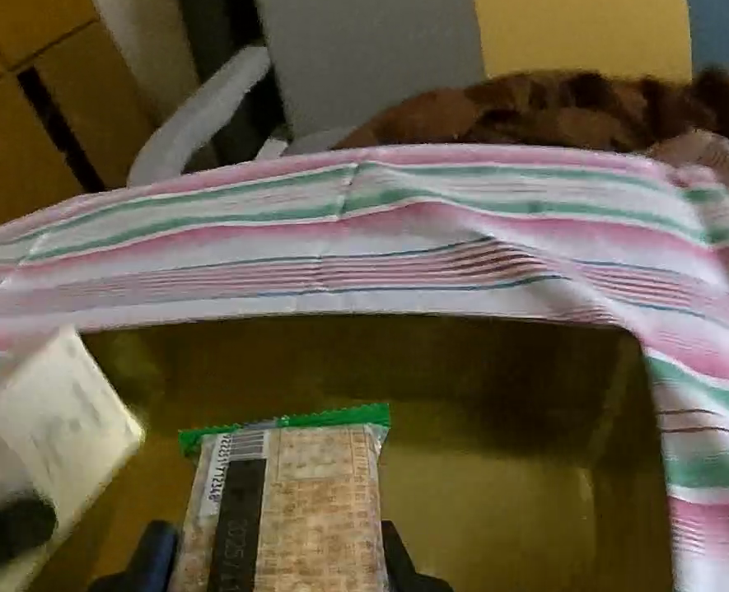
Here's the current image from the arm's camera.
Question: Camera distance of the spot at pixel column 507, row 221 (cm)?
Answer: 29.7 cm

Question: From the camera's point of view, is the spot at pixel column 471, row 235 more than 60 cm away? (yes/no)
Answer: no

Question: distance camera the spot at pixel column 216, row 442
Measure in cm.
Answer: 12.2 cm

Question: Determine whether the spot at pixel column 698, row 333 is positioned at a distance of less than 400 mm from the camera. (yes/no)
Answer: yes

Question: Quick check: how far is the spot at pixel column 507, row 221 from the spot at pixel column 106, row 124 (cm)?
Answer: 111.7 cm

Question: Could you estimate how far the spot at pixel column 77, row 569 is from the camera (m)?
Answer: 0.180 m

